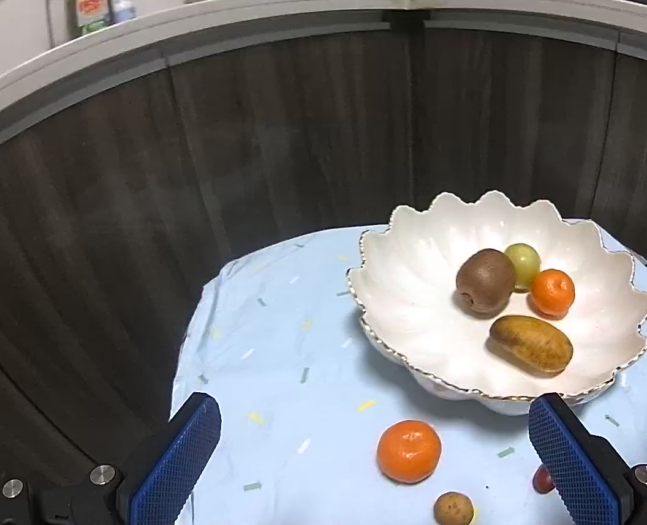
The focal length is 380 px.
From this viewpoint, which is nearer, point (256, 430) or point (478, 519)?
point (478, 519)

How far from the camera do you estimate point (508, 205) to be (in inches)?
15.95

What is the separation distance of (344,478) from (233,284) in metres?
0.27

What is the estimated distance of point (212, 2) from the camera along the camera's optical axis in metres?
0.38

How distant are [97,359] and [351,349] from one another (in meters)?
0.41

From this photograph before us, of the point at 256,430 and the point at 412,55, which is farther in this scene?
the point at 412,55

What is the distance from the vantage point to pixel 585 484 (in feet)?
0.19

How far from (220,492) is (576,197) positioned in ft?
2.01

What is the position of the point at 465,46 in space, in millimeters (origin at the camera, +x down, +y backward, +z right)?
(-373, -532, 225)

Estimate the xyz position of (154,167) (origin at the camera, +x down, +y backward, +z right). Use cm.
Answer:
(-12.7, -45.4, -22.6)

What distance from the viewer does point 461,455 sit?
24.2 cm

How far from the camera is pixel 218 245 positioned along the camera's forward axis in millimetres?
566

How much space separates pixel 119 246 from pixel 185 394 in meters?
0.26

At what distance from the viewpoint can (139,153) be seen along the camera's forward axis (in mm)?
434

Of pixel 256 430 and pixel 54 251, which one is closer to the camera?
pixel 256 430

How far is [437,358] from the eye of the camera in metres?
0.31

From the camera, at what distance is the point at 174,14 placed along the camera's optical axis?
36.2 cm

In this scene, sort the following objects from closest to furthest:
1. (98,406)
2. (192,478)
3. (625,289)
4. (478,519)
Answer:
(192,478) → (478,519) → (625,289) → (98,406)

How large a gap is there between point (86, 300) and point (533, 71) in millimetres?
730

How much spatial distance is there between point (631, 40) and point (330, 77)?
0.46 meters

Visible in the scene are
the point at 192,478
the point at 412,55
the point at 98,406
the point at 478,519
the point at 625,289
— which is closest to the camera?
the point at 192,478

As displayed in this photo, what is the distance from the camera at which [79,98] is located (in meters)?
0.35

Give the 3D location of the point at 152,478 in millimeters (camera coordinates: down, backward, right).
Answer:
(47, -68, -40)
